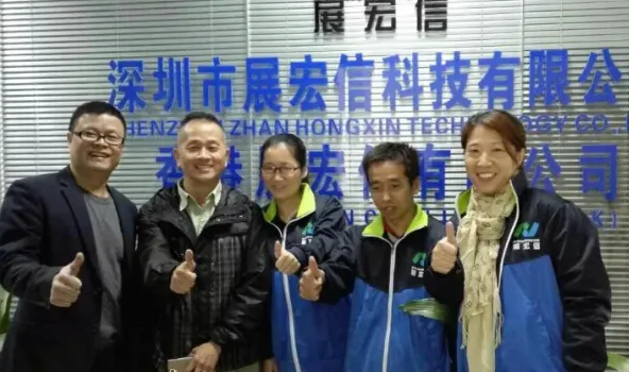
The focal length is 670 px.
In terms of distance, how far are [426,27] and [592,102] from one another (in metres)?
0.64

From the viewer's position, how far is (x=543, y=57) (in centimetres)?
235

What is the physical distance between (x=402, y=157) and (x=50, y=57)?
1.37 m

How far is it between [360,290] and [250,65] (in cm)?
91

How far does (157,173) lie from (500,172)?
1247mm

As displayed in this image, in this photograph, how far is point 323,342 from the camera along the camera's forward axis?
2395mm

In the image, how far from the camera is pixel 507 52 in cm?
236

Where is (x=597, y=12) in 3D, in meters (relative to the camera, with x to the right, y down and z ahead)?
(0.99, -0.61, 2.33)

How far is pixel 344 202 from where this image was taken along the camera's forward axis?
2464 millimetres

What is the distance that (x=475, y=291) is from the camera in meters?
2.19

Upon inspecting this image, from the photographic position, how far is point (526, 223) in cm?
218

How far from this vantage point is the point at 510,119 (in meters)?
2.28

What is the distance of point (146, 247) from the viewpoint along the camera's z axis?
243 centimetres

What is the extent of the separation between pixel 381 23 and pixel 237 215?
33.8 inches

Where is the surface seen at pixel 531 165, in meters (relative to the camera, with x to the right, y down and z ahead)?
(0.77, -0.07, 2.36)

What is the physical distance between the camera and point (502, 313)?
2187 mm

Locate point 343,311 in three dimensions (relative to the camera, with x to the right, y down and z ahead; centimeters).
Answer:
(11, 45, 241)

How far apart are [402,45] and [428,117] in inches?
10.8
